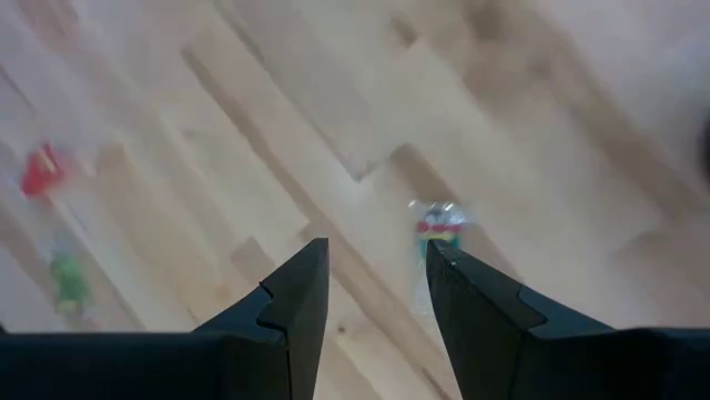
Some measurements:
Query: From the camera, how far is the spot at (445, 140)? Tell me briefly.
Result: Depth: 22.3 centimeters.
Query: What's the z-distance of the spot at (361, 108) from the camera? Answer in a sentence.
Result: I'd estimate 23.3 centimeters.
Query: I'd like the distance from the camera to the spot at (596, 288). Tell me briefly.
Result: Approximately 21.5 centimeters.
